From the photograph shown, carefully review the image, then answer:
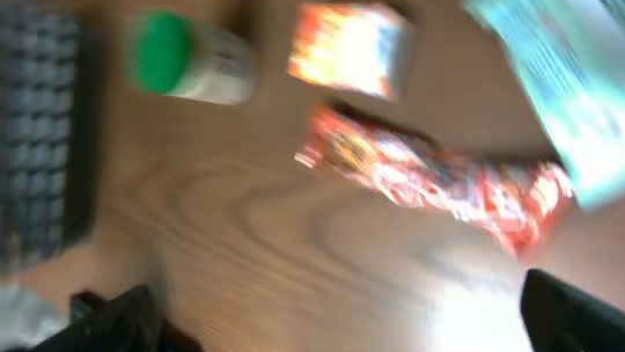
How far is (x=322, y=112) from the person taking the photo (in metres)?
0.302

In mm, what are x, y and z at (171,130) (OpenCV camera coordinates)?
(-161, -53, 440)

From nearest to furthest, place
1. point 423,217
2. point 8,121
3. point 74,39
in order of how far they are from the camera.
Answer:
1. point 423,217
2. point 8,121
3. point 74,39

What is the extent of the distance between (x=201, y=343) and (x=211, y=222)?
5.25 inches

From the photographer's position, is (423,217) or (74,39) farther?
(74,39)

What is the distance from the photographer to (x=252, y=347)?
14.21 inches

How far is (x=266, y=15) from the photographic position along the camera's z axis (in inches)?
13.49

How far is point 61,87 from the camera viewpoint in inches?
19.73

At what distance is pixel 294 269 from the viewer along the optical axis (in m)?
0.326

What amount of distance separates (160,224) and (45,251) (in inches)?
7.97

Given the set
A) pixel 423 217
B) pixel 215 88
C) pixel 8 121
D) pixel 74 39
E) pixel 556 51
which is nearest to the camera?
pixel 556 51

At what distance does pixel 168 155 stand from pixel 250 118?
0.472 ft

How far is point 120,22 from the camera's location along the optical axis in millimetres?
512

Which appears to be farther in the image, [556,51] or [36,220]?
[36,220]

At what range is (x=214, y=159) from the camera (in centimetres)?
39.2

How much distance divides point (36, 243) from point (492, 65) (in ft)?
1.910

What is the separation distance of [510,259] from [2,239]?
0.568 meters

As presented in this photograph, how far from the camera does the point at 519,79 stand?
214mm

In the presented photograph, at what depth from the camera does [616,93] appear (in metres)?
0.171

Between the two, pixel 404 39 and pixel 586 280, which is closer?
pixel 586 280

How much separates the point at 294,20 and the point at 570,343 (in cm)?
30.6

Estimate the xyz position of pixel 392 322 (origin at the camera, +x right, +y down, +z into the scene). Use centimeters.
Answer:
(5.8, 10.5, 26.8)

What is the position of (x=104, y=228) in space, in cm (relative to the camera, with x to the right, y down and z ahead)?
(-29.9, 7.6, 55.5)
